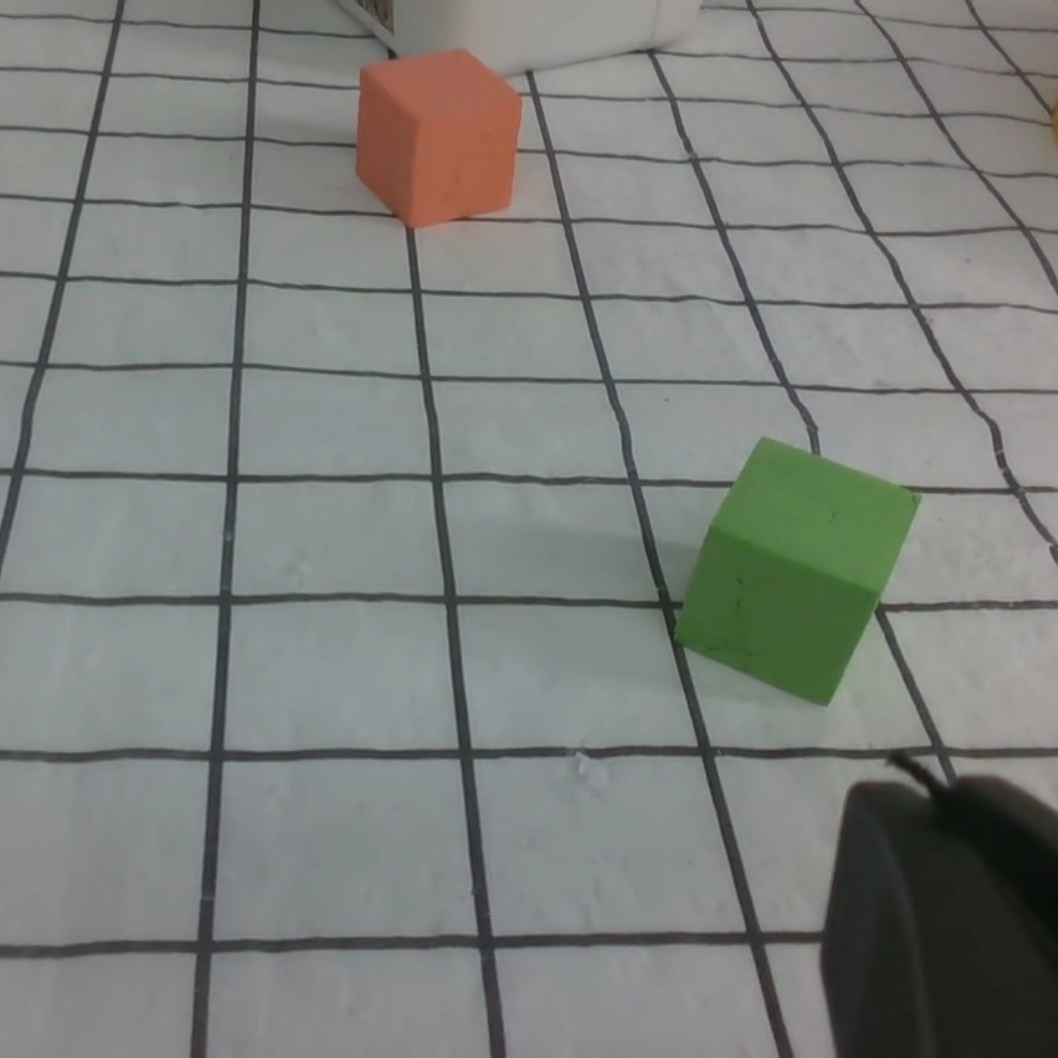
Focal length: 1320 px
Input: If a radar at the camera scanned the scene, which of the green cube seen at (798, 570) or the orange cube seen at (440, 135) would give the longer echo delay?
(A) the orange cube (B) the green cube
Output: A
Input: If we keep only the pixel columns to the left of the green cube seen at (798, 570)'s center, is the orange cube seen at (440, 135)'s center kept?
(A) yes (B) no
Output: A
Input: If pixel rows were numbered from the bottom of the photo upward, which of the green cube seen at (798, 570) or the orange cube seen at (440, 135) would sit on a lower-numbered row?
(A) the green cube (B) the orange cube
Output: A
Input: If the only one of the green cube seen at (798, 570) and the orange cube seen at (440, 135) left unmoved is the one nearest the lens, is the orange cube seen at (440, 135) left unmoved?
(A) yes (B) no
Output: B
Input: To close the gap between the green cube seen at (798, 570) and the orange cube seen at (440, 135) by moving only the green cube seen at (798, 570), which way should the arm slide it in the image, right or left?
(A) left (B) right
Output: A
